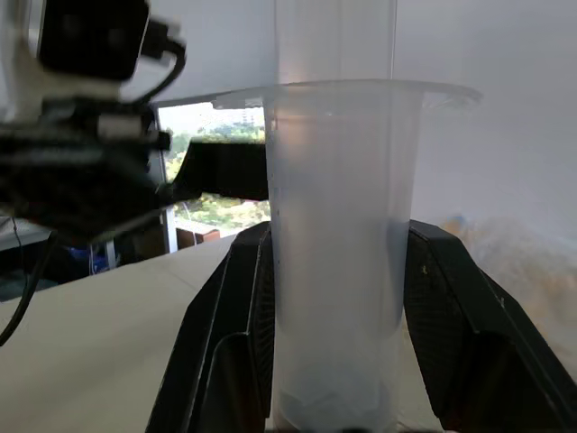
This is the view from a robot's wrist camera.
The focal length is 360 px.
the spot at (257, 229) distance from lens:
9.2 cm
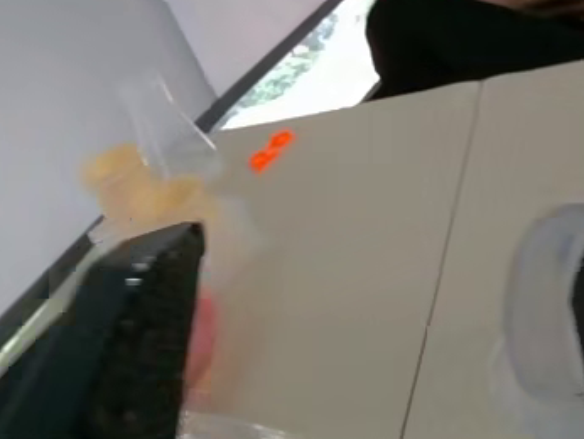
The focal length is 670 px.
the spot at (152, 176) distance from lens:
53.2 cm
